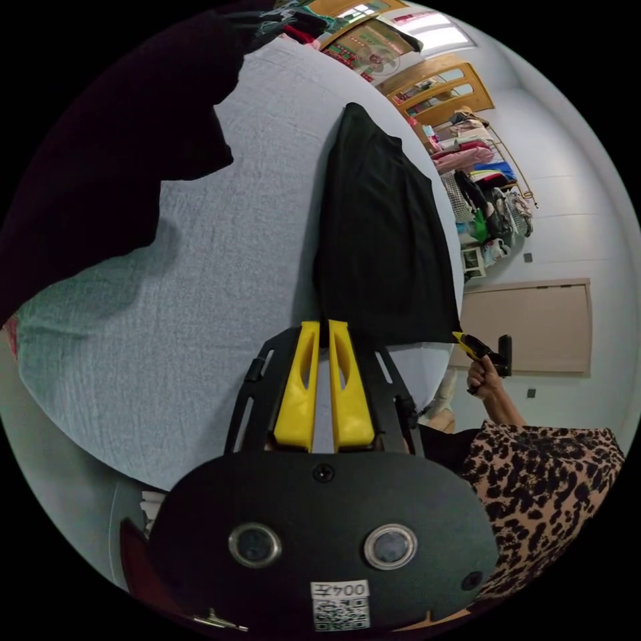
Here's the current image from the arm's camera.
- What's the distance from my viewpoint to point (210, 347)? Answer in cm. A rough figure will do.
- 14 cm
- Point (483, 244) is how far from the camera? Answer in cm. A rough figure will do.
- 160 cm
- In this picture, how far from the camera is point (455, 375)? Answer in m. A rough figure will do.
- 1.68 m
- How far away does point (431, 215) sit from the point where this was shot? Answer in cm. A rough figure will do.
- 43 cm
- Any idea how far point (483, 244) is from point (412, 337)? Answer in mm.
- 2321 mm
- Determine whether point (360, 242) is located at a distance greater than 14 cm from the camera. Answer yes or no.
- yes
